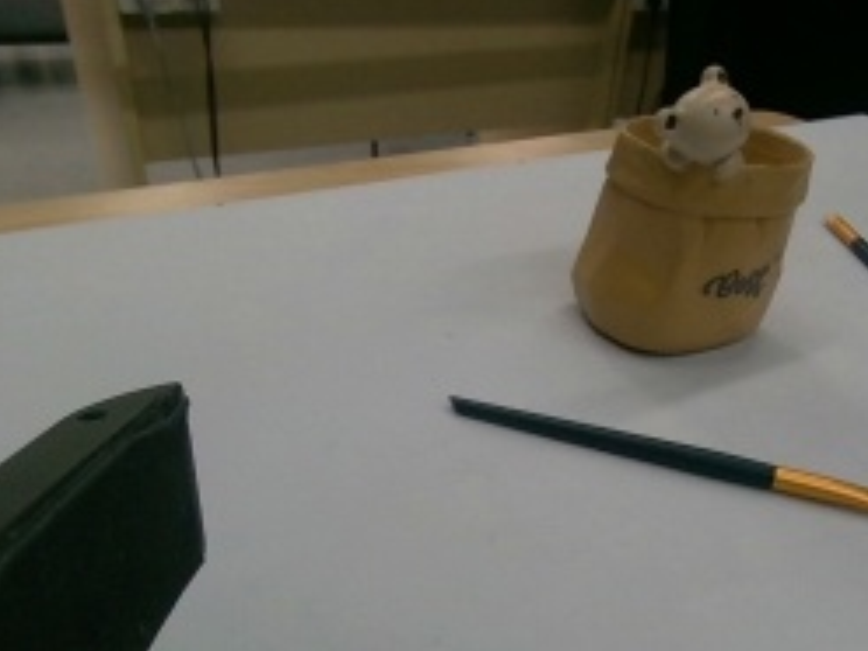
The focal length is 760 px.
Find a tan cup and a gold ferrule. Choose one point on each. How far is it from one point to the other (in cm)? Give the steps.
Tan cup: at (677, 271), depth ≈ 28.4 cm
Gold ferrule: at (796, 481), depth ≈ 24.0 cm
Offset across the image ≈ 7.9 cm
Depth offset = 28.4 - 24.0 = 4.4 cm
Total distance = √(offset across the image² + depth offset²) = √(7.9² + 4.4²) = 9.0 cm
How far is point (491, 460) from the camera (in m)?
0.247
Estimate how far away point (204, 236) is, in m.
0.371
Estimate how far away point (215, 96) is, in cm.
148.2
